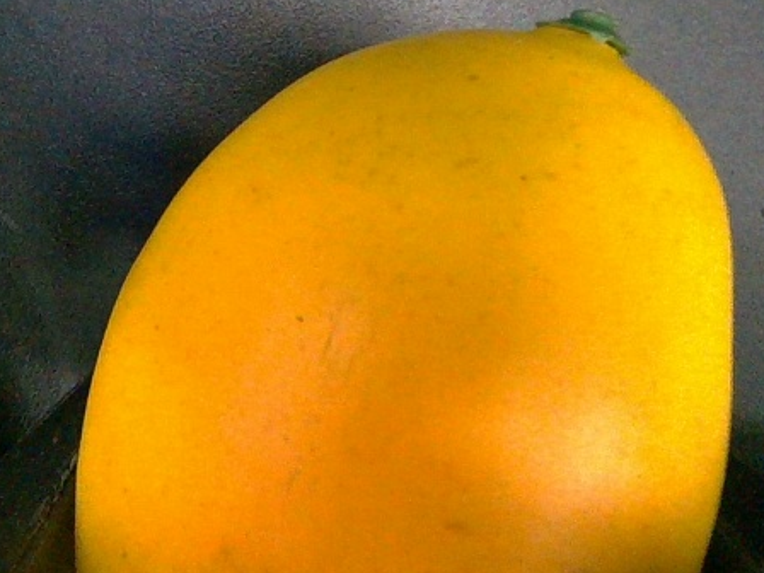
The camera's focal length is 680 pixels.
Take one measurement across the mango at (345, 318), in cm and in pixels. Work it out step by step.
True size ≈ 5.8 cm
Opposite edges: (111, 318), (732, 318)
Size in the image = 732 − 111 = 621 px
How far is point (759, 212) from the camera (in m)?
0.096
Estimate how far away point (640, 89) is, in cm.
6.3
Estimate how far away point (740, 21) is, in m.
0.091
